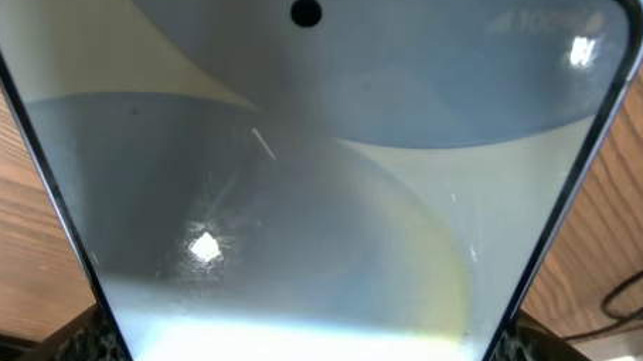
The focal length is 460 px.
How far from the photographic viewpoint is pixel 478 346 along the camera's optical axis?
0.298ft

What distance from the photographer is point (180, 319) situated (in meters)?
0.09

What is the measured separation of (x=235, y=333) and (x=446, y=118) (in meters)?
0.06

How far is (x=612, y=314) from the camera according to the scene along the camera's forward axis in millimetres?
437

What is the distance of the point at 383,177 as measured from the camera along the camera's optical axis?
68mm

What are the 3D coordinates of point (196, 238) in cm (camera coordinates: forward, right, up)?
(7.6, -2.1, -1.0)

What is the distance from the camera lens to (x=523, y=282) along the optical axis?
0.08 m

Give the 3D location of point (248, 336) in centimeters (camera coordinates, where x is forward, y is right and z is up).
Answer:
(9.2, -1.5, -3.1)

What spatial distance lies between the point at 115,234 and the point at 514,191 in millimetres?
64

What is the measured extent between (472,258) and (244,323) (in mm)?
45

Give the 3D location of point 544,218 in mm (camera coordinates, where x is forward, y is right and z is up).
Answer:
(71, 34, -6)

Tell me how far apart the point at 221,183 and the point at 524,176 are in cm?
4.5

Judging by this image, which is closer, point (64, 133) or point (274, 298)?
point (64, 133)

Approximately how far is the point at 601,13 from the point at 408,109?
0.03 m

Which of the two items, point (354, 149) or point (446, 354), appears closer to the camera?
point (354, 149)

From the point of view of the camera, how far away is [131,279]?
3.25 inches

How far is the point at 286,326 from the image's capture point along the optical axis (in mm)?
90

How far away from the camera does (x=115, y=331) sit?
8.6 cm

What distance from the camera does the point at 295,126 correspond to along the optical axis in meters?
0.06

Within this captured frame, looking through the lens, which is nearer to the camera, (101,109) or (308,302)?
(101,109)
